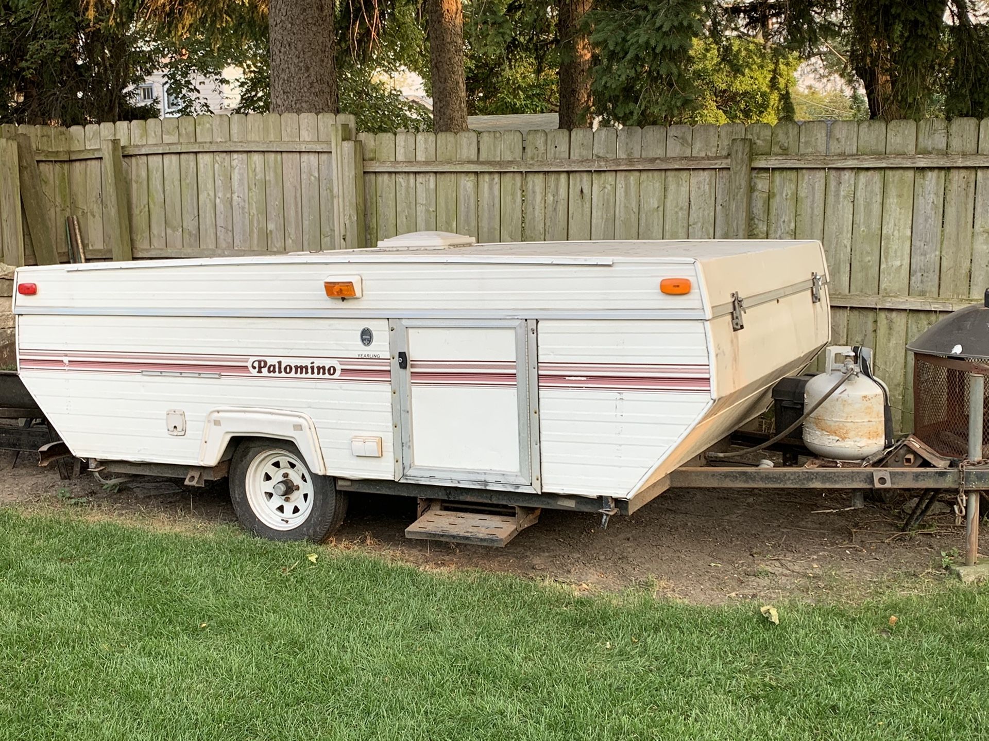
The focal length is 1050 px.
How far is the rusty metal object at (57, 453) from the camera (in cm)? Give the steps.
Opposite edges: (38, 464), (70, 452)
Real span ≈ 23.7 cm
Apparent span = √((70 − 38)² + (464 − 452)²) = 34 px
Depth = focal length × real span ÷ apparent span = 1050 × 23.7 ÷ 34 = 731.9 cm
